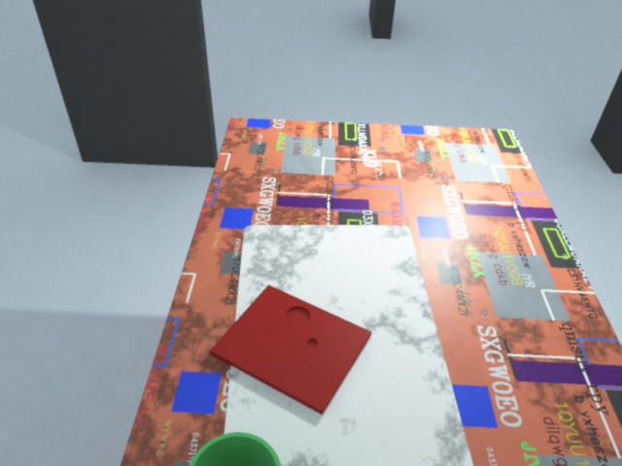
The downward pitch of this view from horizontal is 41°.
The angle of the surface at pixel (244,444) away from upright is 1°.
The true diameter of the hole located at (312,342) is 0.6 inches.
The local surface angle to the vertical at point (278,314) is 90°.
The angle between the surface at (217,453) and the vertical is 2°.
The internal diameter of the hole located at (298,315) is 1.4 inches.
